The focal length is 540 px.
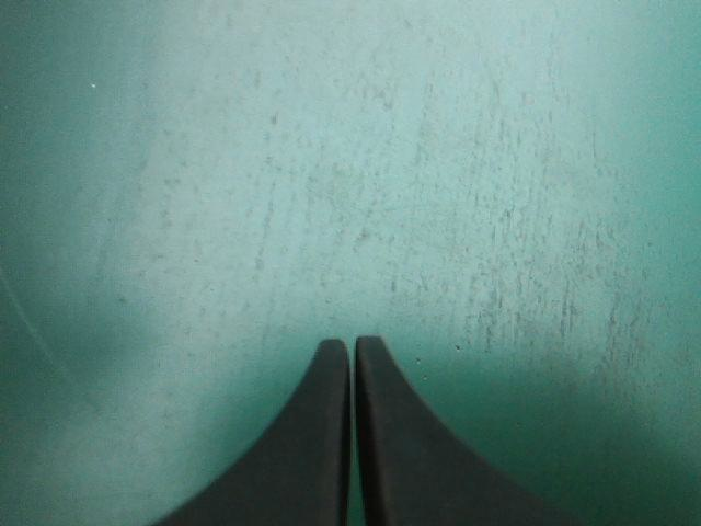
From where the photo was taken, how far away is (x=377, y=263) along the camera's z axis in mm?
299

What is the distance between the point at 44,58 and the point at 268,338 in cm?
15.5

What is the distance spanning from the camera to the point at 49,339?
0.219 m

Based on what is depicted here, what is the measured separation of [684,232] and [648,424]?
15.9 cm

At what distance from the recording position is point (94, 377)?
22.6cm

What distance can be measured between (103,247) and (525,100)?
0.922 ft

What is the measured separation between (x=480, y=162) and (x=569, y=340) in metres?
0.138

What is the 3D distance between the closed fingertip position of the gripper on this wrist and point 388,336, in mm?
182

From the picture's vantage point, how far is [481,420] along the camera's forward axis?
0.328 meters

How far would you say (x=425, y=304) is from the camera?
314mm

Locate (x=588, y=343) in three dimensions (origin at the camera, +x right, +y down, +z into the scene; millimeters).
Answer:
(170, 75, 383)

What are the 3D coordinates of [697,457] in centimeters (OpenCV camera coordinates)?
(28.1, 17.7, 43.7)

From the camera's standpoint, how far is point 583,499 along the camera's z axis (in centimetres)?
36.6

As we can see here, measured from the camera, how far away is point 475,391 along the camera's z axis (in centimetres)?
32.8

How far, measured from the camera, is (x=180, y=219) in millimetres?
248

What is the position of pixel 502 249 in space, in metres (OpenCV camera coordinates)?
(0.100, 0.009, 0.348)

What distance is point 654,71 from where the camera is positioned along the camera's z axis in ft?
1.473

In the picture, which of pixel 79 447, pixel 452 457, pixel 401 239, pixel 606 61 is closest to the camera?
pixel 452 457

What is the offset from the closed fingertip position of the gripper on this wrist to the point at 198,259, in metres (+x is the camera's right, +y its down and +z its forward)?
(-0.070, -0.021, 0.130)

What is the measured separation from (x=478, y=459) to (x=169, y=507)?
21.0 cm

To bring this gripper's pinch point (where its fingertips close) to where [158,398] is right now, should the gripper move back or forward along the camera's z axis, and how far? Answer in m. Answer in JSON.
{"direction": "forward", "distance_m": 0.117}

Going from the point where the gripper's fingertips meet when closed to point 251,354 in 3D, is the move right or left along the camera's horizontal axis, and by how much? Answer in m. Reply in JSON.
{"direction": "left", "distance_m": 0.047}

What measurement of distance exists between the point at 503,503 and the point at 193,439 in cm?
21.1

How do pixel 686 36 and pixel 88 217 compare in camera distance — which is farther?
pixel 686 36

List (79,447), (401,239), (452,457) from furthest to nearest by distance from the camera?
(401,239)
(79,447)
(452,457)

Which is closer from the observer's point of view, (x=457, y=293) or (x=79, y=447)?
(x=79, y=447)

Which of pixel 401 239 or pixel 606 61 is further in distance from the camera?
pixel 606 61
